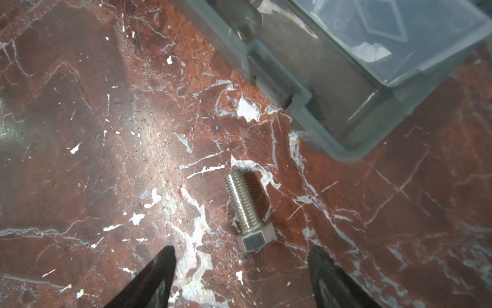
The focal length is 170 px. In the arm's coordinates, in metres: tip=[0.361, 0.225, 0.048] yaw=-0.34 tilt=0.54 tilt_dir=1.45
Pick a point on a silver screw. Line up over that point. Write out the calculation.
Silver screw: at (246, 210)
Where the gripper would land: (240, 242)
Gap right in the image ≈ 0.003 m
Gap up in the image ≈ 0.017 m
Image right, in the arm's axes = (cos(yaw), sin(yaw)) = (cos(-0.34), sin(-0.34)) = (0.943, -0.333)
Image up, in the arm's axes = (-sin(yaw), cos(yaw)) = (0.333, 0.943)
Move = gap right × image right + gap up × image up = 0.003 × (0.943, -0.333) + 0.017 × (0.333, 0.943) = (0.008, 0.015) m
New position = tip + move = (0.361, 0.225) + (0.008, 0.015) = (0.369, 0.240) m
Length of the move = √(0.008² + 0.015²) = 0.017 m
Lined up before the move (within 0.02 m)? 0.017 < 0.02, so yes
